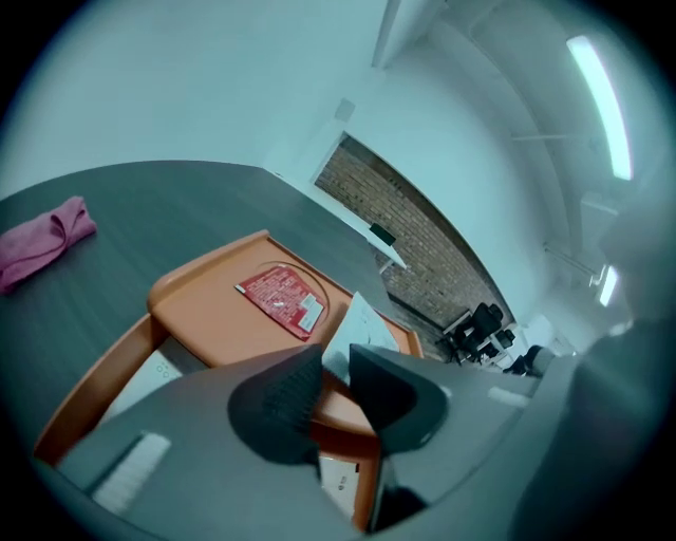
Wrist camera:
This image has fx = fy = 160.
Depth ordering question: the orange tray at pixel column 201, row 316 in front of the white packet at pixel column 357, row 323 relative to the camera?
(A) No
(B) Yes
(B) Yes
Please tell me the depth of the red packet at pixel column 280, row 298 as seen from the camera.
(A) 0.376 metres
(B) 0.129 metres
(C) 0.220 metres
(D) 0.642 metres
(B) 0.129 metres
Which lies at a shorter distance from the camera: the spot at column 279, row 328 or the spot at column 267, row 189?
(A) the spot at column 267, row 189
(B) the spot at column 279, row 328
(B) the spot at column 279, row 328
Tell me whether the spot at column 463, row 271 is closer to the camera than the spot at column 217, row 276.
(A) Yes
(B) No
(B) No
